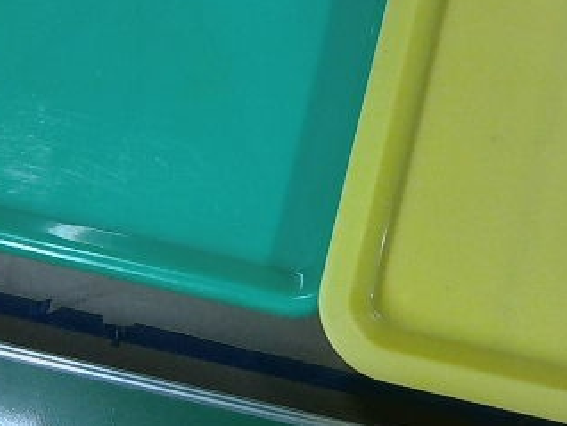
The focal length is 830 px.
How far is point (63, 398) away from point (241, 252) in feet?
0.352

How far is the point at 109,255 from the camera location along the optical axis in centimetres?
38.8

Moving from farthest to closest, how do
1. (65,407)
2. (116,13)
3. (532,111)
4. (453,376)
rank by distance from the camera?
(116,13) > (532,111) > (453,376) > (65,407)

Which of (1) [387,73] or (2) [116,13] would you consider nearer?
(1) [387,73]

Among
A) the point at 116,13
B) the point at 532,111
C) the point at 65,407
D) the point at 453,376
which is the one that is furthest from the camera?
the point at 116,13

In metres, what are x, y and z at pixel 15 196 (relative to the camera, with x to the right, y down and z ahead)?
(-0.128, -0.008, 0.416)

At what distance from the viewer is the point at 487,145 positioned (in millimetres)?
394

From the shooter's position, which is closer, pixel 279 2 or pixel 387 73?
pixel 387 73

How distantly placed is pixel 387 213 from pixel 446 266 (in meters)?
0.038

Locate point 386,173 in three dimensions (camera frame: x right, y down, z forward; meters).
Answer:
(0.047, -0.018, 0.379)

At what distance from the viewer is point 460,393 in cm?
36.1

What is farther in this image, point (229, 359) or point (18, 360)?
point (229, 359)

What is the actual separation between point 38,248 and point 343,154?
0.146 metres

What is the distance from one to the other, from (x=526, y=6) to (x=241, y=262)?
0.187 m

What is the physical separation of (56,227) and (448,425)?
0.208 meters

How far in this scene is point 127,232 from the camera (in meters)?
0.409

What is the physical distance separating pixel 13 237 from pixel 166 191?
2.80 inches

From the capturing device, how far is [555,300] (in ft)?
1.261

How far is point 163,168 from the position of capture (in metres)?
0.410

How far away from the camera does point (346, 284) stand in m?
0.369

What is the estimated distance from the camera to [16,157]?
41.7 cm

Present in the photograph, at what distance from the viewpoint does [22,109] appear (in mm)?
419

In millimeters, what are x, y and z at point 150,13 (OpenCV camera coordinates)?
(-64, -97, 416)
